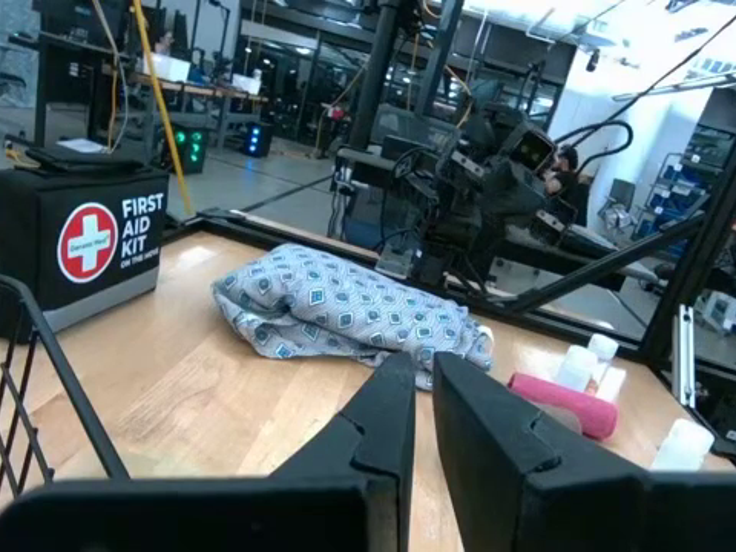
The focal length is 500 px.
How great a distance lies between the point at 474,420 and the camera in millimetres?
75

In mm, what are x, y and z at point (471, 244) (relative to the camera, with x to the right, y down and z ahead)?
(157, -47, 750)

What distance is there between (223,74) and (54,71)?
4.400 feet

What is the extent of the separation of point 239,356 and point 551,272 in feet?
2.817

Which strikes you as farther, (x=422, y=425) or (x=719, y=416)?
(x=719, y=416)

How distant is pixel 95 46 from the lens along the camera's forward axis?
12.318 ft

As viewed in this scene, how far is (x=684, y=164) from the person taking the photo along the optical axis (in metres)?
3.882

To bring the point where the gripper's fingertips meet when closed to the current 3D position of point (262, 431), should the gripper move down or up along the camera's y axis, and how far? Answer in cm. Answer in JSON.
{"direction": "down", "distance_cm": 9.7}

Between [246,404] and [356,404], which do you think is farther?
[246,404]

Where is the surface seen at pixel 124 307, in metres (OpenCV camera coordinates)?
(-0.241, 0.031, 0.496)

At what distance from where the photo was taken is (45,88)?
3.825 metres

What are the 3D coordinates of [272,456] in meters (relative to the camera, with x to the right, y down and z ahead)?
(-0.068, 0.128, 0.352)

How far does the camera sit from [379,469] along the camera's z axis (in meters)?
0.058

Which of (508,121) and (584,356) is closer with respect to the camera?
(584,356)

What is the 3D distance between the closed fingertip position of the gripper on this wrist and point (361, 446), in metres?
0.047

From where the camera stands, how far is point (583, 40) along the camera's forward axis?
14.227 feet

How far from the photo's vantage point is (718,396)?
0.737 metres

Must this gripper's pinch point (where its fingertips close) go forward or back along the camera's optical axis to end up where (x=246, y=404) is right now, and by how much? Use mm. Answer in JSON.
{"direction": "forward", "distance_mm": 291}

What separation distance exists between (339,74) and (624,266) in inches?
173.47

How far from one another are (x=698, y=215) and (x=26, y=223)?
2.588ft

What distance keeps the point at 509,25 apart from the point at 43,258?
15.554 ft

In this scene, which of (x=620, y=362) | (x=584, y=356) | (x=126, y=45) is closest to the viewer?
(x=584, y=356)

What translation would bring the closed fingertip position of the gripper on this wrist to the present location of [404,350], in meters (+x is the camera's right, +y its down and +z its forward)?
(0.025, 0.056, 0.400)

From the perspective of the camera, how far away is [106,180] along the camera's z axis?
42.4cm

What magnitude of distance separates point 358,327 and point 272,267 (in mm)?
115

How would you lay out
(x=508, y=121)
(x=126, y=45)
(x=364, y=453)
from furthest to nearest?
(x=126, y=45)
(x=508, y=121)
(x=364, y=453)

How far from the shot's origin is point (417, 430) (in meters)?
0.427
